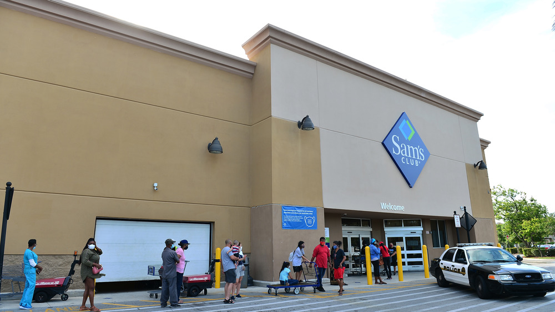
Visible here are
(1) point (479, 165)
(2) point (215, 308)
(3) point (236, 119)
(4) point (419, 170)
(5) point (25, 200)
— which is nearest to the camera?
(2) point (215, 308)

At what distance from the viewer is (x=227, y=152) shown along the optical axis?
15.9 meters

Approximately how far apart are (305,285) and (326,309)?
8.42 feet

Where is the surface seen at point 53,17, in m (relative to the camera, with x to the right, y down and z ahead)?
(-7.77, -4.79, 13.02)

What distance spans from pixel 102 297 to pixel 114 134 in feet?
18.0

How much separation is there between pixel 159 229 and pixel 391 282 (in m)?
9.77

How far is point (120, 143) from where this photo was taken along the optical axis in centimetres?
1348

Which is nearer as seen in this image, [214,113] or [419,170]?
[214,113]

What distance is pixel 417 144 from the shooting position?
21531 millimetres

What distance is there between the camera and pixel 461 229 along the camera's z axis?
24.4 m

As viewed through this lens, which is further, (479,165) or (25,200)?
(479,165)

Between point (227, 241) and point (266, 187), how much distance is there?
4.61 metres

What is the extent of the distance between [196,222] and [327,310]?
7.07m

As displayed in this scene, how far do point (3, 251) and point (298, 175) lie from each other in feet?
33.6

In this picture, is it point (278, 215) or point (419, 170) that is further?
point (419, 170)

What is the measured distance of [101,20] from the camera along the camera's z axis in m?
13.7

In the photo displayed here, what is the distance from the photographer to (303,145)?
1633cm

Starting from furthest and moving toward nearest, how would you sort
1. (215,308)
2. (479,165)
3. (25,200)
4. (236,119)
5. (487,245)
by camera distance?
(479,165) → (236,119) → (487,245) → (25,200) → (215,308)

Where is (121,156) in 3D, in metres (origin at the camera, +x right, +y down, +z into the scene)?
(-5.57, 0.01, 13.41)

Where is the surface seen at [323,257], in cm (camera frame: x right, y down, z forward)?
(163, 358, 1323)

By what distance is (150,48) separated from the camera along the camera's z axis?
48.7 feet

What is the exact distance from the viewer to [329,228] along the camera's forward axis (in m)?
19.0

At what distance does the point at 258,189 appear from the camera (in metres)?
15.8
